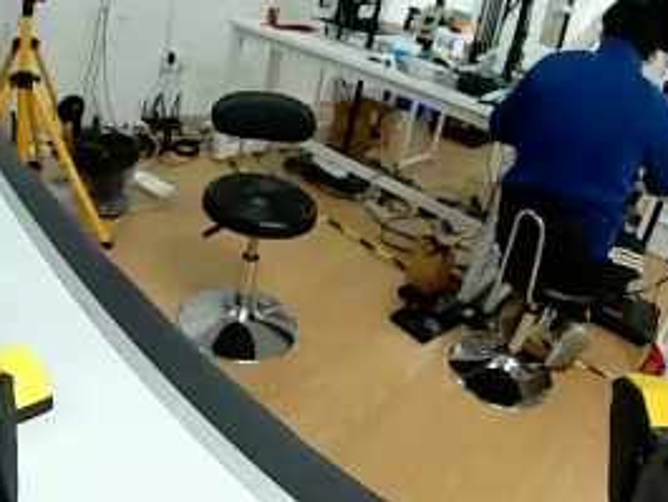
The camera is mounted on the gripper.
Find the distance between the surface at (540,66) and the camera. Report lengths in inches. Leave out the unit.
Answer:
52.2
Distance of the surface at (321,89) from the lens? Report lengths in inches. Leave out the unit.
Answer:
155.4
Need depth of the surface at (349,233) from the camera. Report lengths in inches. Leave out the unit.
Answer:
93.9
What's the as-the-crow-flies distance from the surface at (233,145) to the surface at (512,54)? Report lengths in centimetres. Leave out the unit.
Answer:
249.6
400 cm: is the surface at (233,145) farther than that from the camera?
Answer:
Nope.
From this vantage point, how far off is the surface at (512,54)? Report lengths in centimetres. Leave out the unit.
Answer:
391.3
